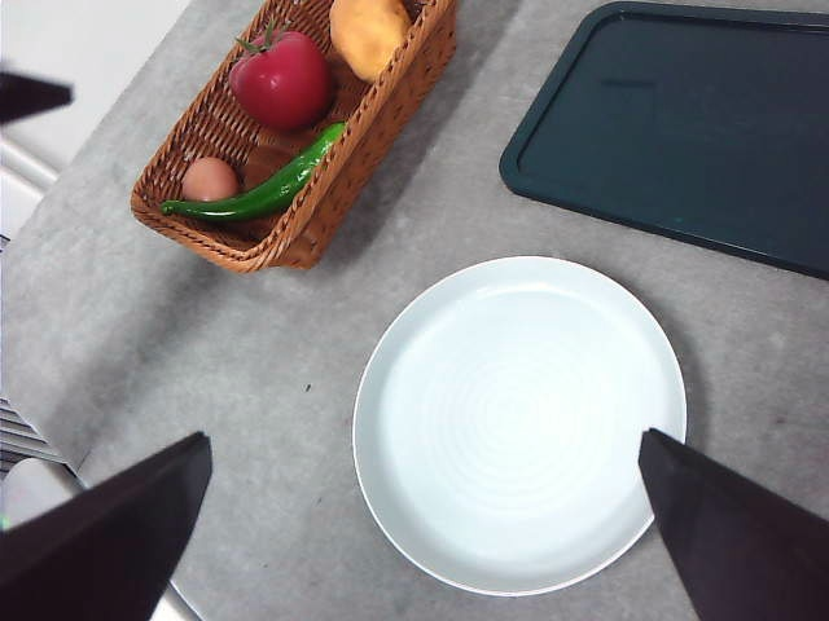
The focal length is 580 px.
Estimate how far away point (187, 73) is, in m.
0.667
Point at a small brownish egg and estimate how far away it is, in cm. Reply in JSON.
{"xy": [209, 179], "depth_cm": 47.7}
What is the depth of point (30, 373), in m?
0.551
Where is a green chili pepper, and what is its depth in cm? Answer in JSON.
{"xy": [266, 193], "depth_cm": 45.3}
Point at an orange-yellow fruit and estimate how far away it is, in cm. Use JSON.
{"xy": [369, 31], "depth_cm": 43.5}
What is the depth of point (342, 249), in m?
0.444
